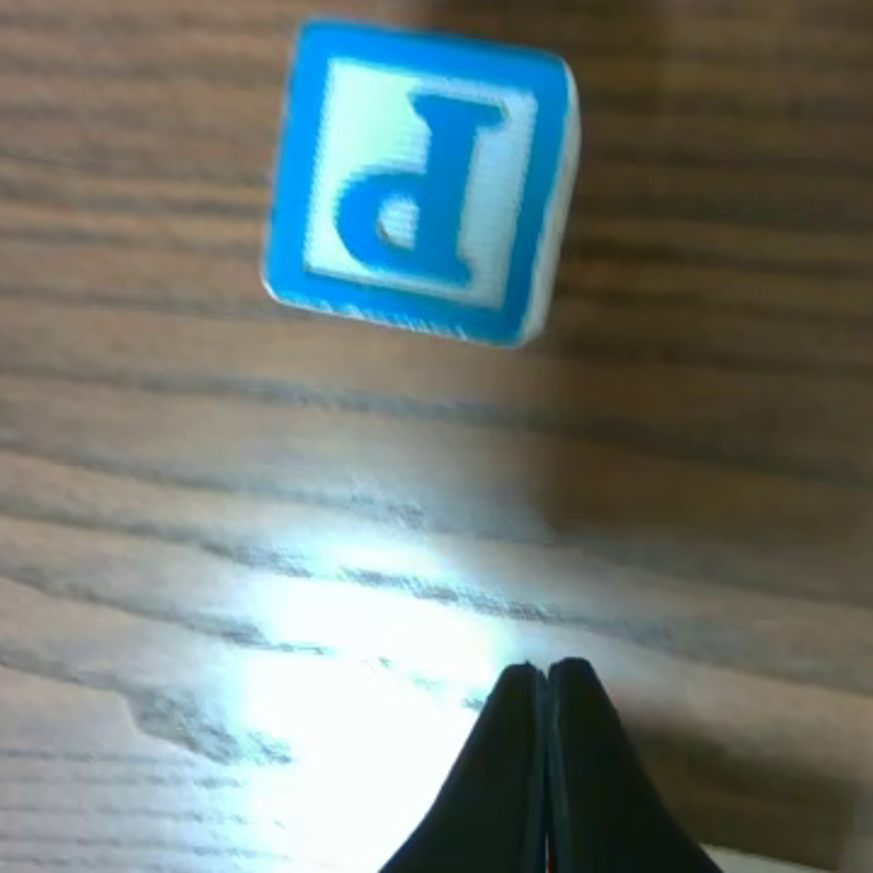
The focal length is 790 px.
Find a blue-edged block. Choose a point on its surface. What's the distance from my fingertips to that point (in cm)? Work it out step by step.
Where the fingertips would meet: pixel (534, 722), depth ≈ 9.5 cm
Blue-edged block: pixel (432, 120), depth ≈ 8.2 cm
Ahead = object depth − fingertip depth = 8.2 − 9.5 = -1.3 cm
Right of the fingertips ≈ -1.0 cm
Down from the fingertips ≈ -6.7 cm
Total distance = √(ahead² + right² + down²) = √((-1.3)² + (-1.0)² + (-6.7)²) = 6.9 cm
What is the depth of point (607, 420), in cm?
11.6
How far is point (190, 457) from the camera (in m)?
0.12
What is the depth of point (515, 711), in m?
0.08
